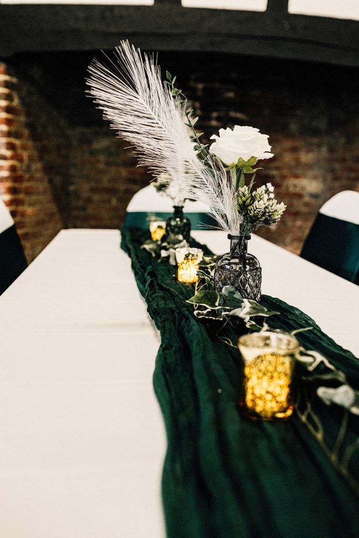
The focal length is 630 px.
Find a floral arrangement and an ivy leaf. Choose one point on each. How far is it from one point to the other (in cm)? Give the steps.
Floral arrangement: at (182, 143), depth ≈ 89.6 cm
Ivy leaf: at (251, 310), depth ≈ 77.8 cm
Difference across the image ≈ 24.6 cm
Depth difference = 89.6 - 77.8 = 11.8 cm
Total distance = sqrt(difference across the image^2 + depth difference^2) = sqrt(24.6^2 + 11.8^2) = 27.3 cm
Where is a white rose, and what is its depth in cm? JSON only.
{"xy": [240, 144], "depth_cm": 81.1}
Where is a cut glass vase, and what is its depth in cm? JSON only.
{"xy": [239, 269], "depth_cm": 88.3}
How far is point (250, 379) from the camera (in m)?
0.615
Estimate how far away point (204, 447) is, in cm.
57.4
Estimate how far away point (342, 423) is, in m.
0.599
